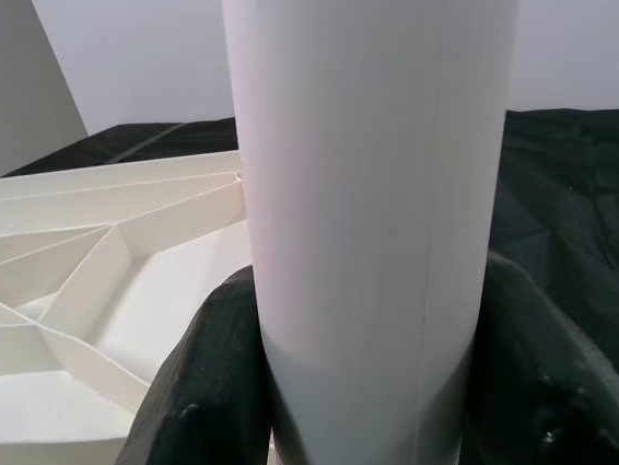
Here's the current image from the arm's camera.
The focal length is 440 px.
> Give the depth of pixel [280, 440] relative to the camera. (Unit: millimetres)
~74 mm.
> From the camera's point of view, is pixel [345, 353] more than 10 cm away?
No.
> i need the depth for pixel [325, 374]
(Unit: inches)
~2.5 in.
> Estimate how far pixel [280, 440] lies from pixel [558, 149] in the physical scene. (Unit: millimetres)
~535 mm.
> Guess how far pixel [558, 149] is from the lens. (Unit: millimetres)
~501 mm.
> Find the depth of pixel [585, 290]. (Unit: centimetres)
~30.8 cm.
